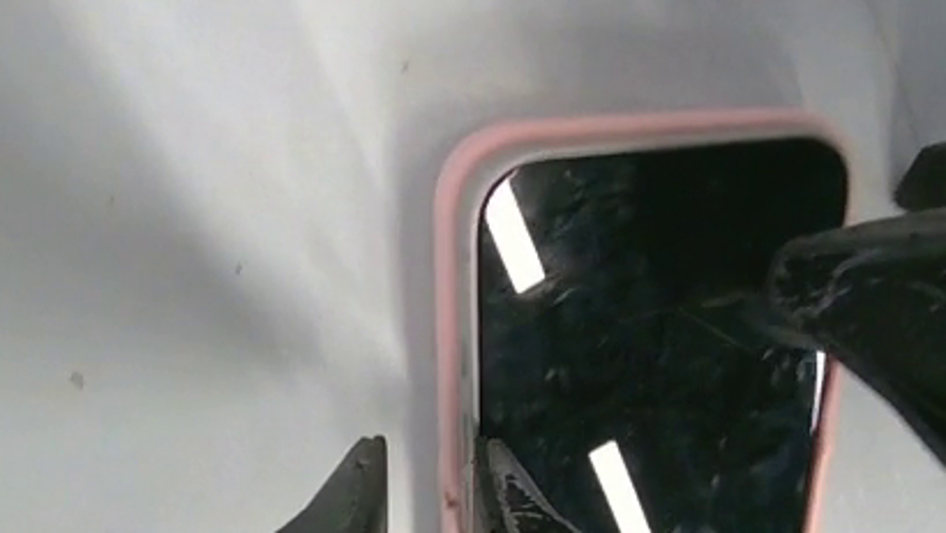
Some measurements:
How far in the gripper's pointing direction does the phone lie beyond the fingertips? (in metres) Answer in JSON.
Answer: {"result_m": 0.026}
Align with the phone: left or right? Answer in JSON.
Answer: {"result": "right"}
